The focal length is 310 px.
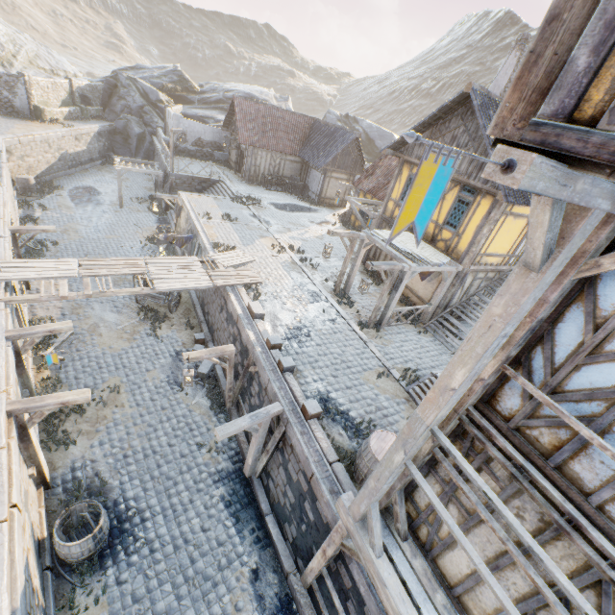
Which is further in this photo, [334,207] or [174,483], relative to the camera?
[334,207]

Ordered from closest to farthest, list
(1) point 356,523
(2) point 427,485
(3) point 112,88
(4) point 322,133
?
(2) point 427,485
(1) point 356,523
(4) point 322,133
(3) point 112,88

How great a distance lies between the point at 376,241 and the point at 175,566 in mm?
12047

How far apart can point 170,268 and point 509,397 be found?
1170 cm

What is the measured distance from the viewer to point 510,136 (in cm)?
207

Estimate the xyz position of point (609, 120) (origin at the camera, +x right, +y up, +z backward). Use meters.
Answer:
(1.60, 0.99, -1.62)

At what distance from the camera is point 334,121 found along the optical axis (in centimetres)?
4253

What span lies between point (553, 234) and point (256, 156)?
27.5m

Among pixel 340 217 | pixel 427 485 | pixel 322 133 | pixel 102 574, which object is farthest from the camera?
pixel 322 133

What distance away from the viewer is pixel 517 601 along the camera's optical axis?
160 inches

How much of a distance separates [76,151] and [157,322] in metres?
23.7

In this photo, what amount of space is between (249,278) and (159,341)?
4.96m

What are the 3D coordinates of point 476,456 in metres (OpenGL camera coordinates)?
(2.41, -2.14, -4.40)

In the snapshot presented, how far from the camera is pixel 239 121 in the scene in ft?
82.7

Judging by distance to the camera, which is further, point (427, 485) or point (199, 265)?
point (199, 265)

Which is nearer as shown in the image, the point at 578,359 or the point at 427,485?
the point at 578,359

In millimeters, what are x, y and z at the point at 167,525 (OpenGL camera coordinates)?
(-3758, -5851, -8266)

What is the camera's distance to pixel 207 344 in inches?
546

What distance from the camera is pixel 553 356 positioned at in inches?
140

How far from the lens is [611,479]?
125 inches

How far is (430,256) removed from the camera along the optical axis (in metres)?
12.5

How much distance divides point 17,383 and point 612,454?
39.5 ft

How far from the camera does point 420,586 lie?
4953 millimetres
